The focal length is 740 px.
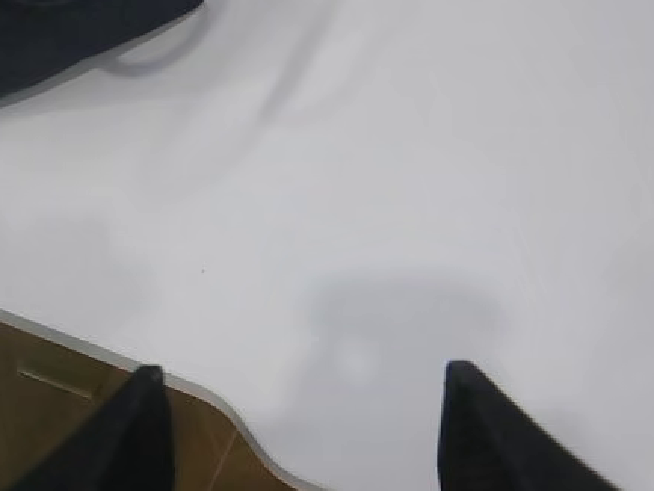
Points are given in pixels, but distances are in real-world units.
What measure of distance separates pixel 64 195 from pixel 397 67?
239 mm

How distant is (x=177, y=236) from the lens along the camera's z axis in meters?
0.412

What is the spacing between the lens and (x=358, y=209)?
1.441ft

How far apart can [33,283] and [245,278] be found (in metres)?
0.110

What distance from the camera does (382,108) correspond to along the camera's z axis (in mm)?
490

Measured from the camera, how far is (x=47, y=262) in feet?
1.286

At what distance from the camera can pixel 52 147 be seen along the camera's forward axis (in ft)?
1.432

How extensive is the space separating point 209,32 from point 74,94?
0.342ft

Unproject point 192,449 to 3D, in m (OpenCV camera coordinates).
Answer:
(-0.197, 0.299, 1.079)

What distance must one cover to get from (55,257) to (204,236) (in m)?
0.080

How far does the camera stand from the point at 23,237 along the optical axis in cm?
39.9

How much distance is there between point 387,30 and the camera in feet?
1.755

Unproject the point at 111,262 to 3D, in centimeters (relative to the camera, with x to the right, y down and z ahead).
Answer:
(-11.6, 0.9, 39.7)

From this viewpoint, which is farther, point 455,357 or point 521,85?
point 521,85

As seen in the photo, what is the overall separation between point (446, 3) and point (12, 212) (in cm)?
34.5

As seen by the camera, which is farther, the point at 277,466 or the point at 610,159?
the point at 610,159

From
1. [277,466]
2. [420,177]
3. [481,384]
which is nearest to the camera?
[481,384]

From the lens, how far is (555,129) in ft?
1.636

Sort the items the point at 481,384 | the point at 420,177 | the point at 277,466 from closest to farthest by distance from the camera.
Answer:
the point at 481,384, the point at 277,466, the point at 420,177

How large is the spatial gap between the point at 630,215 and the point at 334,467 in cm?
24.8

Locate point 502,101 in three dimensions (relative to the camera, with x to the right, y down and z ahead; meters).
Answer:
(0.118, -0.097, 0.507)

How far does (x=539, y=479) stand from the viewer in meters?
0.083

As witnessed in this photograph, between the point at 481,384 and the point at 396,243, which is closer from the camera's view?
the point at 481,384
